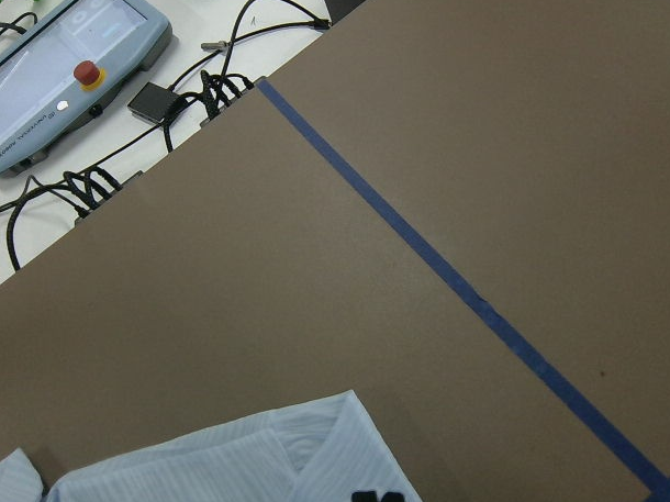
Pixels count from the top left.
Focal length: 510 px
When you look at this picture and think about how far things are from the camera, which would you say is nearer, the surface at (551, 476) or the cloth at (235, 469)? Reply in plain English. I'd say the surface at (551, 476).
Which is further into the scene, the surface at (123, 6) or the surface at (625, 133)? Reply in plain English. The surface at (123, 6) is the farther one.
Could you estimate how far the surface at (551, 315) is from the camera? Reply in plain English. Approximately 11.5 inches.
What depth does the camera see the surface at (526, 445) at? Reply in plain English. The surface at (526, 445) sits about 10.5 inches away.
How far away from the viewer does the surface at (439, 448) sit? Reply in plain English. Estimated at 10.9 inches.
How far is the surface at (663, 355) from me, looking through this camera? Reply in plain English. I'd estimate 10.5 inches.
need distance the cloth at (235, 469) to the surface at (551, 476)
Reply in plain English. Close to 6.9 inches.
